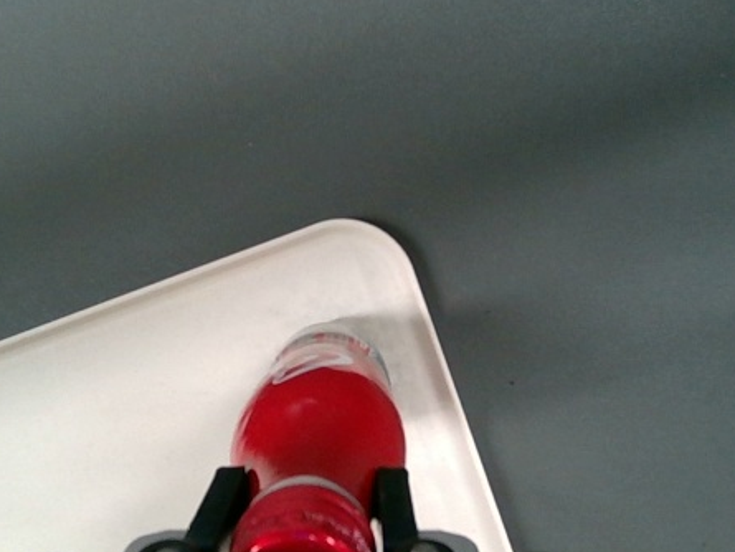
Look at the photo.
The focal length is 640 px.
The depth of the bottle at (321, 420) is 5.9 inches.
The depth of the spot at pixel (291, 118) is 11.6 inches.
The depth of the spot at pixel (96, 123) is 11.7 inches.
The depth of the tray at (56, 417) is 11.8 inches.
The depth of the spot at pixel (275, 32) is 11.6 inches.
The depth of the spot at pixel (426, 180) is 11.6 inches.
